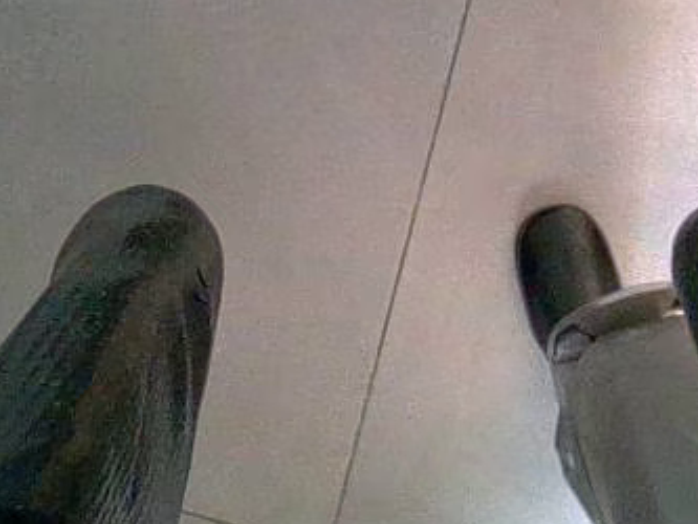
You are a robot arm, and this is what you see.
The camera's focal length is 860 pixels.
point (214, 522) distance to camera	70 cm
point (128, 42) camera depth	64 cm
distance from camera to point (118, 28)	64 cm
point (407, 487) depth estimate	67 cm
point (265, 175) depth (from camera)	64 cm
